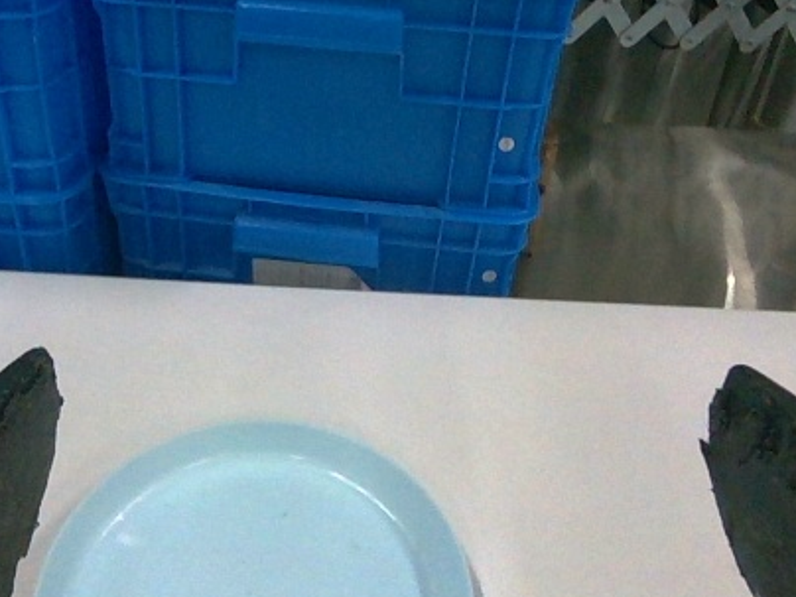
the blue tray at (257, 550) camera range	37 cm
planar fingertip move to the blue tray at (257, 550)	Left: 4 cm and down: 25 cm
